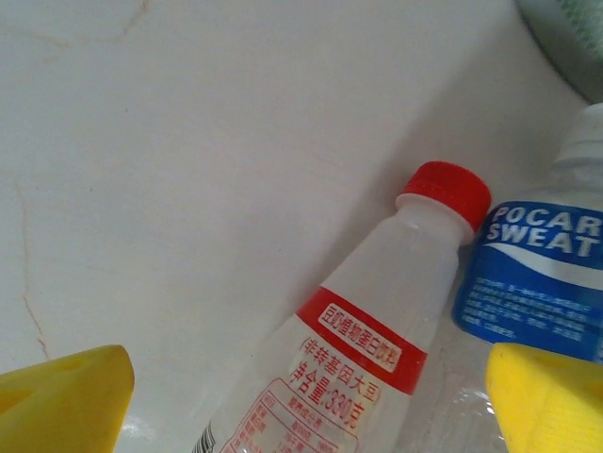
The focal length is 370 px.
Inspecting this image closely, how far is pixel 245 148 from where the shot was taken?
14.8 cm

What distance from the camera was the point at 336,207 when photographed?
0.15m

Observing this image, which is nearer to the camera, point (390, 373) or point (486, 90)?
point (390, 373)

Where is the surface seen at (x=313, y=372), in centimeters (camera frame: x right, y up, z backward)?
(0.3, -4.2, -10.5)

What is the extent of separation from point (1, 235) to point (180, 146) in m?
0.07

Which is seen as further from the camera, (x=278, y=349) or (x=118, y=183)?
(x=118, y=183)

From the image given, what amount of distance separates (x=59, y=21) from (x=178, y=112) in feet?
0.18

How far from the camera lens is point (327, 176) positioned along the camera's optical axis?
151 mm

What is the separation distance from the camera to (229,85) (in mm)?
147

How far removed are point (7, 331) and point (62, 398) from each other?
95 millimetres

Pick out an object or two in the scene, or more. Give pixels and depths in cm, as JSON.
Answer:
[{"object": "red cap", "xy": [449, 192], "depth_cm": 12.7}, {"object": "Pocari Sweat bottle", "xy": [542, 274], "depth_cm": 10.5}]

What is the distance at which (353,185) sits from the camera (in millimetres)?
152

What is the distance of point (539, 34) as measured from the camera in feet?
0.51

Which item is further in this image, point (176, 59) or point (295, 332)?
point (176, 59)

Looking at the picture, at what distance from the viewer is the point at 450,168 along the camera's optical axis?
130mm

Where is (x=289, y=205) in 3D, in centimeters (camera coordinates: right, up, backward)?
(-0.5, 0.8, -14.9)

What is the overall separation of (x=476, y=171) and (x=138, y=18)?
0.15 meters

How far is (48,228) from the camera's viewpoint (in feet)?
0.46
